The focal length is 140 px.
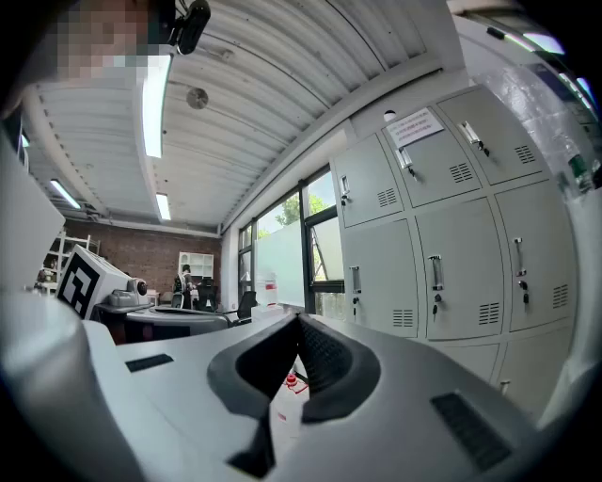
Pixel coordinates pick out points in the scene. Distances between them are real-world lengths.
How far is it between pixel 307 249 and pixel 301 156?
1184 mm

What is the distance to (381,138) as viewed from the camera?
515 mm

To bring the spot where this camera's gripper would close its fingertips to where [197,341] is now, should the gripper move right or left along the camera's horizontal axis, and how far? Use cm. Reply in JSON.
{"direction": "left", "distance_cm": 4.3}

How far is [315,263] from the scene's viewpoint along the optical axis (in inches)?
71.35

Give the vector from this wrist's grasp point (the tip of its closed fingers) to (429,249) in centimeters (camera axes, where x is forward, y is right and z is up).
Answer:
(26.3, 42.4, 2.9)

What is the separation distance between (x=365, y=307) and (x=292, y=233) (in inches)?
67.22

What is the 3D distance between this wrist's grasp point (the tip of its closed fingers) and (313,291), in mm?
1609

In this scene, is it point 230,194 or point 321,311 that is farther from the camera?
point 230,194

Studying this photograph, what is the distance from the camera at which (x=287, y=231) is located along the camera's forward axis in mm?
2213

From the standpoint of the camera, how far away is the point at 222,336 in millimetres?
61

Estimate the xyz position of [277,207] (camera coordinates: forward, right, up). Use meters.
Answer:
(2.564, -0.449, 0.645)

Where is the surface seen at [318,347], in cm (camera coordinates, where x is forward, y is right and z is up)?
(7.7, 1.1, -6.6)

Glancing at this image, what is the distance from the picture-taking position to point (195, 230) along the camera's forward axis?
3.414 metres

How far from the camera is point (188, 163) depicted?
5.405 feet

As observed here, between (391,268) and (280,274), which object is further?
(280,274)

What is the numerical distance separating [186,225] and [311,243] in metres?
3.621

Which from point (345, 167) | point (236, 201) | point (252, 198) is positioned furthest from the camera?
point (236, 201)

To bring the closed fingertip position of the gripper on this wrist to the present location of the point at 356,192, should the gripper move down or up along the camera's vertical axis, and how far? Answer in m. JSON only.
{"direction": "up", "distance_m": 0.280}

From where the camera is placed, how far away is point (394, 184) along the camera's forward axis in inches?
18.73

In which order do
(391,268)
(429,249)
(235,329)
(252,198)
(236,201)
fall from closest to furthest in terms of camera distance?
(235,329)
(429,249)
(391,268)
(252,198)
(236,201)

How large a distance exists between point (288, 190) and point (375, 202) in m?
1.944

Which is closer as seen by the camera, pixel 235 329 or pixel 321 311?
pixel 235 329

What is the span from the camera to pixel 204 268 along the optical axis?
342.9cm

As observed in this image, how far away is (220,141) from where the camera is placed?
57.60 inches

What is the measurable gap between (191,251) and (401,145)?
14.778 feet

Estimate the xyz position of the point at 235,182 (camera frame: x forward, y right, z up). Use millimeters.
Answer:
(2293, -1171, 1076)

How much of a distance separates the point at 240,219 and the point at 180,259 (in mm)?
2021
